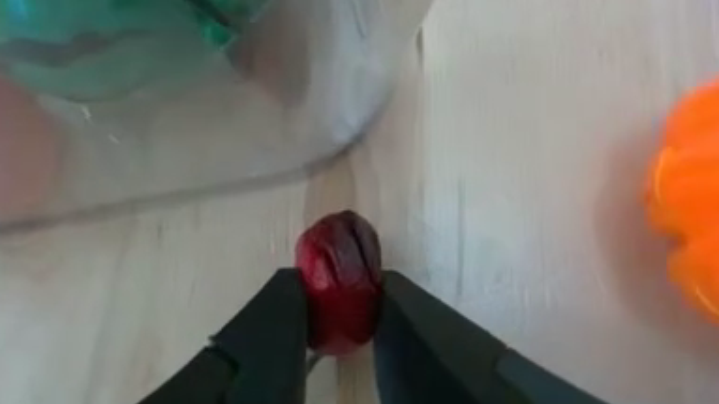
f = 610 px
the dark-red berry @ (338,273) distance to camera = 102 mm
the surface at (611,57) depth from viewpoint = 126 mm
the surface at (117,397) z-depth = 112 mm
